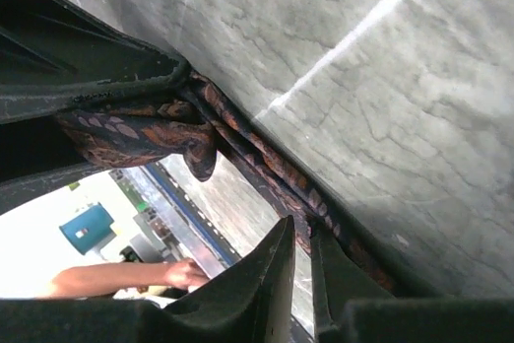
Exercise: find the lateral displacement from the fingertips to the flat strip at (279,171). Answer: 8 millimetres left, approximately.
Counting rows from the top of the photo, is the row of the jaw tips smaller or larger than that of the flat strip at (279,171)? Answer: The row number is larger for the jaw tips.
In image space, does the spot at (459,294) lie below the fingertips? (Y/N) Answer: Y.
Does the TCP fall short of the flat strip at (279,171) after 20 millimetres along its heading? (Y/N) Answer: N.
